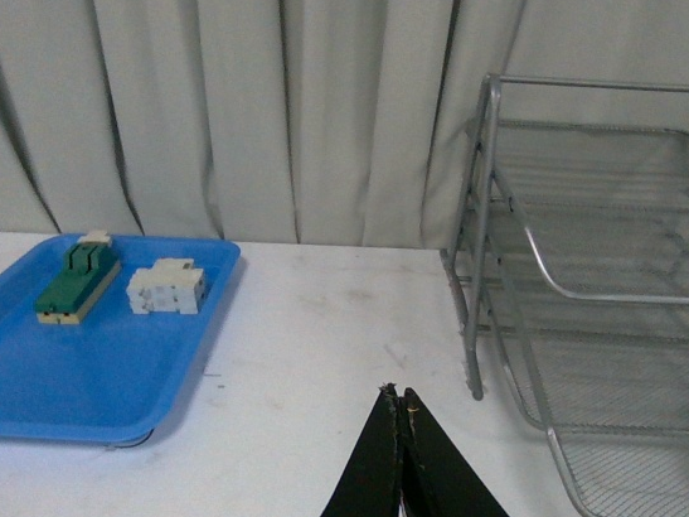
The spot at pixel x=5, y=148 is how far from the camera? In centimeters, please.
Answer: I'd estimate 63.5 centimeters.
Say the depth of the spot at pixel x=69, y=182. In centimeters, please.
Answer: It's about 66.3 centimeters away.
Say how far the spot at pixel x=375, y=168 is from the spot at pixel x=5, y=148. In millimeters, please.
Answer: My estimate is 467 millimeters.
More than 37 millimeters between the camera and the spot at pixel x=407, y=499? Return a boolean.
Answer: True
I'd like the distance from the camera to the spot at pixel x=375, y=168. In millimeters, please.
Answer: That's 629 millimeters.
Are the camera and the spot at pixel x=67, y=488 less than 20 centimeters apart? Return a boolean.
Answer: False
